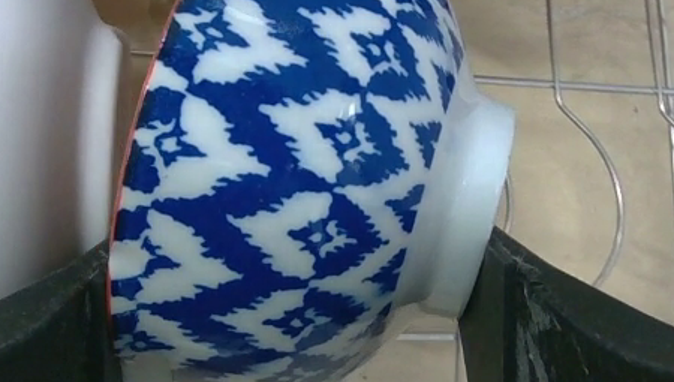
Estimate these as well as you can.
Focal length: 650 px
Are the camera and the spot at column 276, row 349 separated by more than 5 cm? Return a boolean. True
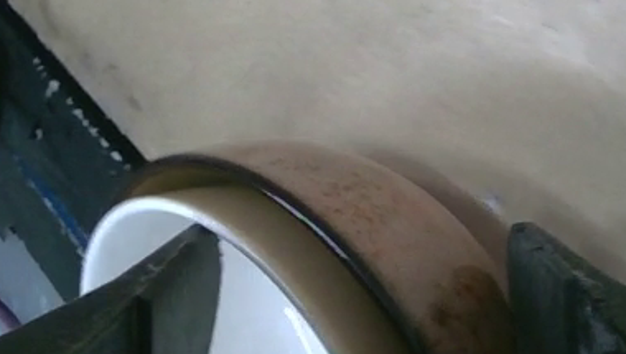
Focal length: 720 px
Are the camera and the spot at column 585, row 158 separated by more than 10 cm? Return a boolean. True
